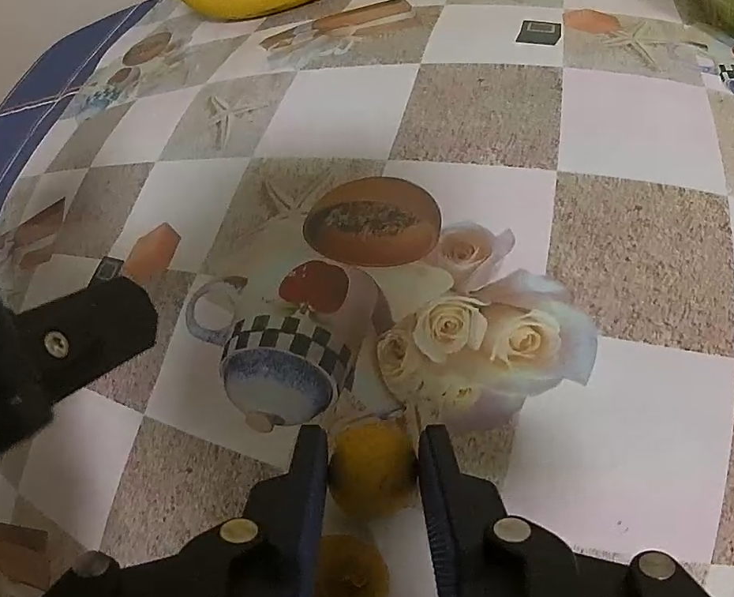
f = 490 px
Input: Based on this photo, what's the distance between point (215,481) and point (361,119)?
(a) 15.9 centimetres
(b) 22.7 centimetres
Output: a
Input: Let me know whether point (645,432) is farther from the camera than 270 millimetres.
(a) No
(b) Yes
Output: a
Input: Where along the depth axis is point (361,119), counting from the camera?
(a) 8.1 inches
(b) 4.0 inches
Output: a
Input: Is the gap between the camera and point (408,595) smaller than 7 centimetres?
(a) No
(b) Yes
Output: a
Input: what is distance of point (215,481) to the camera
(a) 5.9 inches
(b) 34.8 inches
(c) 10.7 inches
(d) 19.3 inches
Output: a
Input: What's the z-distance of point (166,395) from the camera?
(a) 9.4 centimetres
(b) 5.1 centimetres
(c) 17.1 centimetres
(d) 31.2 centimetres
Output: c
